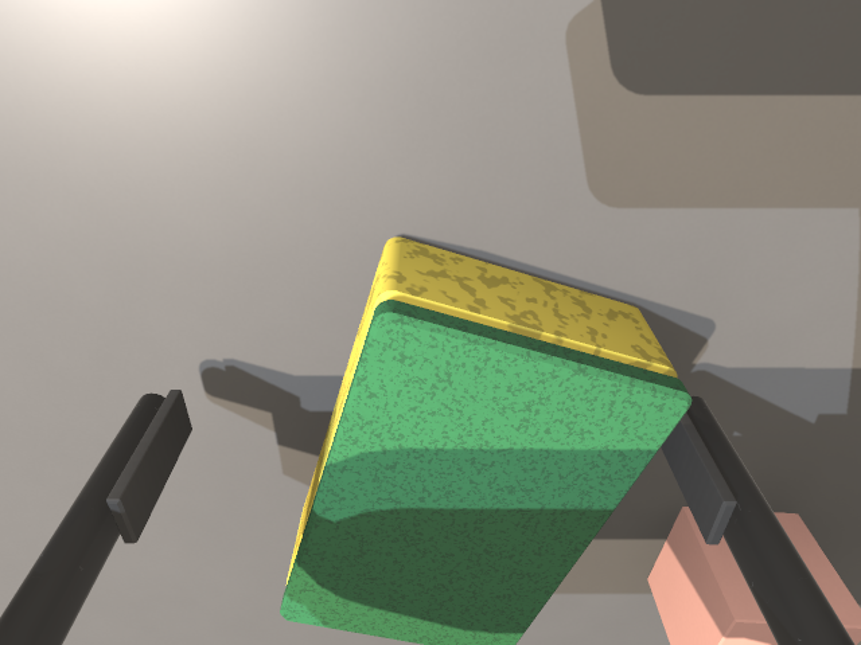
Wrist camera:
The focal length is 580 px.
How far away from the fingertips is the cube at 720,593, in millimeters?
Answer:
It's 86 millimeters.
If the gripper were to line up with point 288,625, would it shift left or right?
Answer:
I'd say left.
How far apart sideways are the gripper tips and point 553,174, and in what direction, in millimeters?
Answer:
Should be 25 millimeters right.
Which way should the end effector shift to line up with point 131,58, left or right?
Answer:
left
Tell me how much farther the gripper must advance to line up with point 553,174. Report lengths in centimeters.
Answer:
Point 553,174: 1.4 centimeters.
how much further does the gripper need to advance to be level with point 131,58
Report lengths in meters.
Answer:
Roughly 0.014 meters.
